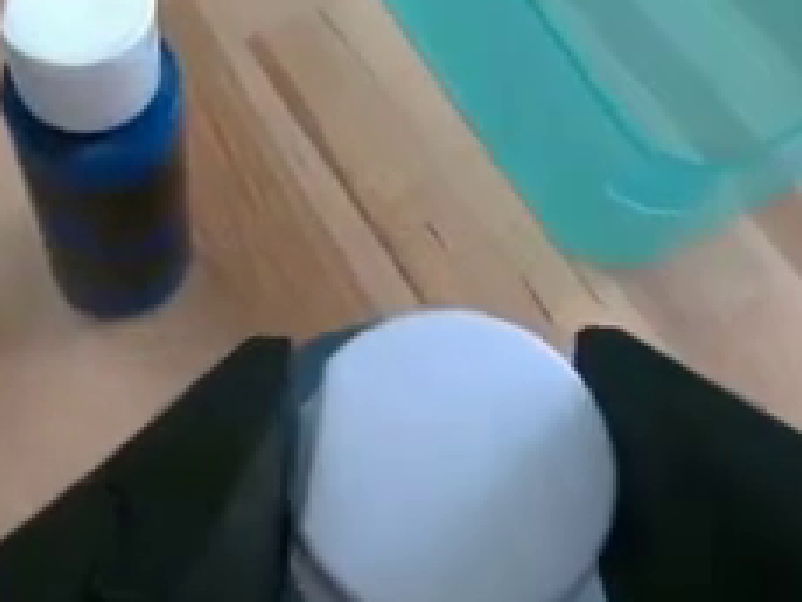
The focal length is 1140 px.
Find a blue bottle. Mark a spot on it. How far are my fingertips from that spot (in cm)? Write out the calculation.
Where the fingertips would meet: pixel (452, 372), depth: about 10.9 cm
Blue bottle: pixel (89, 78), depth: about 18.8 cm
Forward = object depth - fingertip depth = 18.8 - 10.9 = 7.9 cm
Right of the fingertips: about -5.2 cm
Down from the fingertips: about -3.5 cm
Total distance = sqrt(forward^2 + right^2 + down^2) = sqrt(7.9^2 + (-5.2)^2 + (-3.5)^2) = 10.1 cm
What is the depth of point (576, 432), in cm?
9.2
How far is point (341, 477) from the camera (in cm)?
8.9
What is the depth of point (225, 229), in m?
0.282
